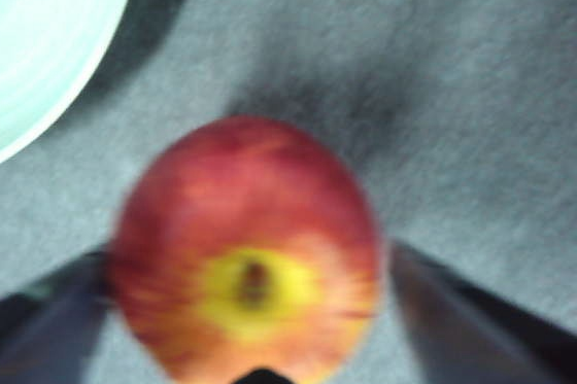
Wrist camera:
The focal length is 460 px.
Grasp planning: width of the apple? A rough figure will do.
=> about 6 cm
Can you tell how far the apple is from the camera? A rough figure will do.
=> about 10 cm
